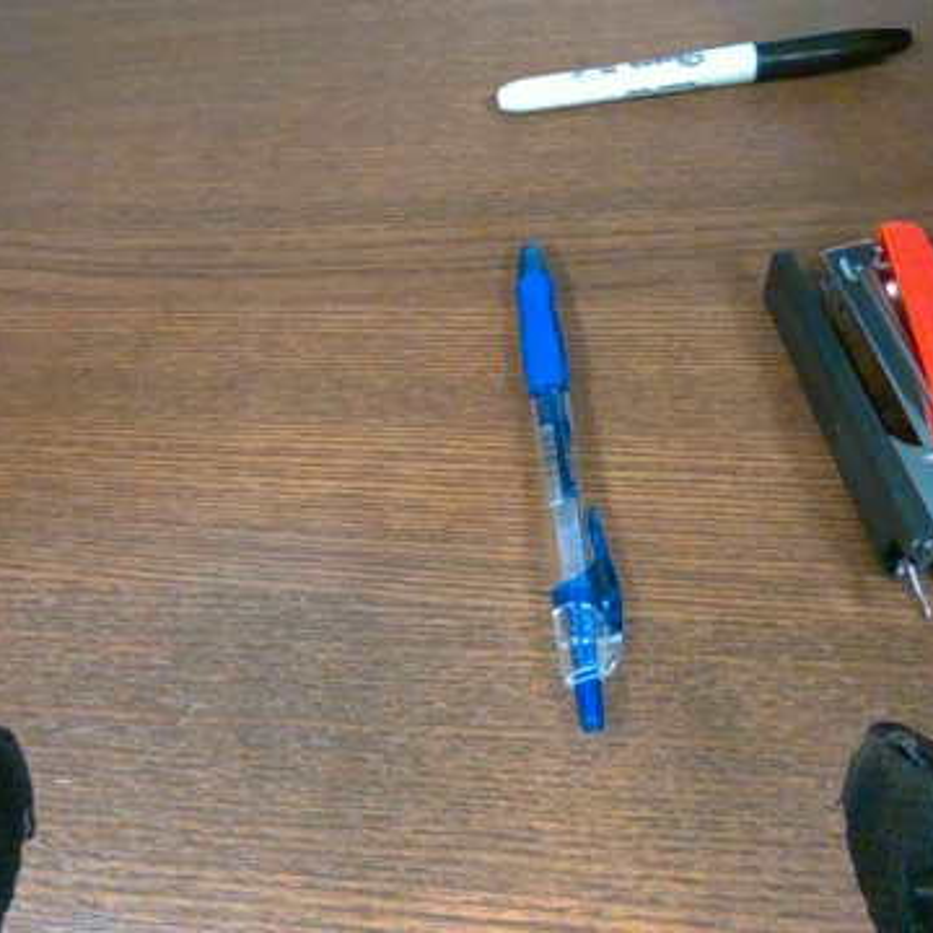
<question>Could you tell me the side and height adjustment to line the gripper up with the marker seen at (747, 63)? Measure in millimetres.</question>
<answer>100 mm right; 71 mm up</answer>
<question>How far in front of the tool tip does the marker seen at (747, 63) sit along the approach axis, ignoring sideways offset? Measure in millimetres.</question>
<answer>240 mm</answer>
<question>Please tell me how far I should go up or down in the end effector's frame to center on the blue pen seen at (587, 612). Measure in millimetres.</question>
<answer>42 mm down</answer>
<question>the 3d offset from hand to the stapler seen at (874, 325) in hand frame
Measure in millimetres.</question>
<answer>107 mm right; 12 mm up; 133 mm forward</answer>
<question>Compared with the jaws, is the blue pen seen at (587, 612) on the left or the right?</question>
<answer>right</answer>
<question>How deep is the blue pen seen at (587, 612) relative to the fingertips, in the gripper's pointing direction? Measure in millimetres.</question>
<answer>87 mm</answer>
